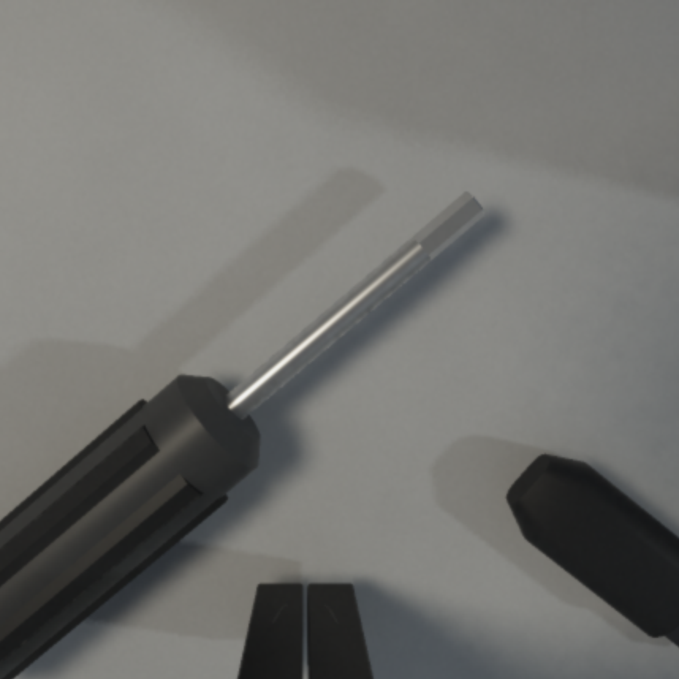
Tell me how far into the scene the point at (204, 192) sits, measured from the camera.
13.5 centimetres.
What depth does the camera see the USB stick at (627, 557) at?
13.6 centimetres.
Let me check the distance from the point at (458, 113) to the USB stick at (627, 557).
7.3 centimetres.
Can you tell how far the screwdriver at (119, 505) is from the camera?
12.3 centimetres.
In three-dimensional space, how far apart are the point at (214, 282) and the screwdriver at (119, 505)?
3.7 centimetres.
